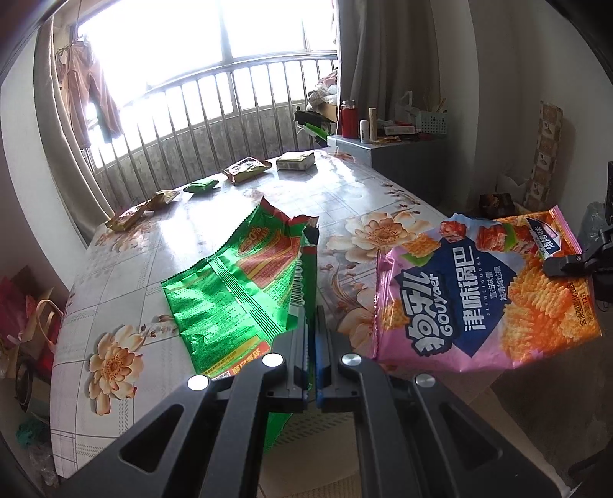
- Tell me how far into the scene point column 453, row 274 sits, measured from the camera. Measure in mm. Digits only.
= 160
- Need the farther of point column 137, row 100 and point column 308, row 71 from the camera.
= point column 308, row 71
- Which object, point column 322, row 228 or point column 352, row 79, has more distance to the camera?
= point column 352, row 79
